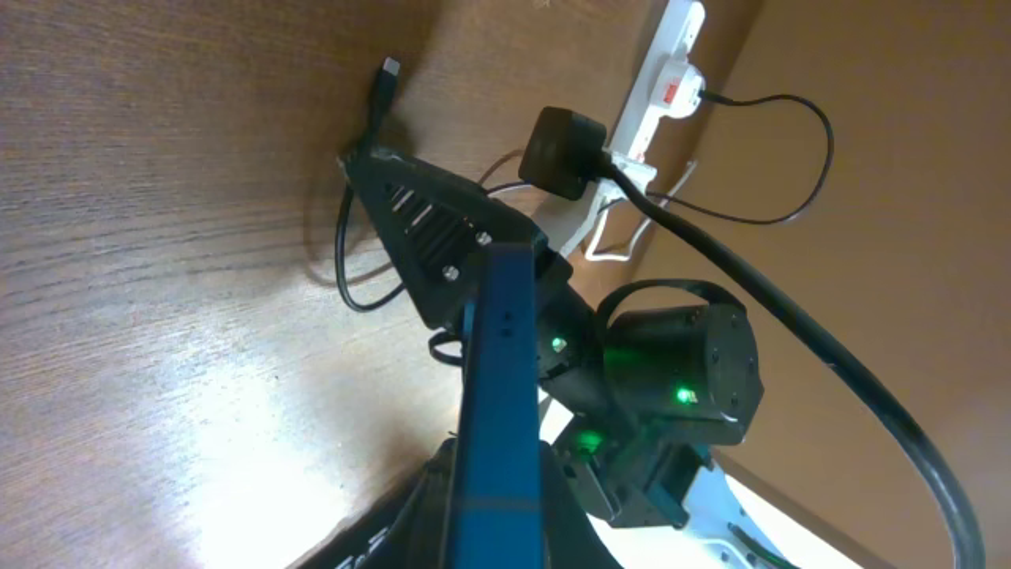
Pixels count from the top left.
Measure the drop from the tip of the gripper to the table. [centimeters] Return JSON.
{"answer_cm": 17.6}
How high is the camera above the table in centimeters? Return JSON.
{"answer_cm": 19.8}
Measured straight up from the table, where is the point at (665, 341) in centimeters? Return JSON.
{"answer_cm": 17.5}
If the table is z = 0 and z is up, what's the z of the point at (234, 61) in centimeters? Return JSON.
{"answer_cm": 0.0}
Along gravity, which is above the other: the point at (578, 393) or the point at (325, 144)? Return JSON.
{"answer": "point at (578, 393)"}
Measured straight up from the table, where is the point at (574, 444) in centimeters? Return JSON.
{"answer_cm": 15.6}
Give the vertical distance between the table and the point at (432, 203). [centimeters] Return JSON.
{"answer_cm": 6.5}
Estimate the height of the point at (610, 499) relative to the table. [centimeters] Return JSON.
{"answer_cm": 18.9}
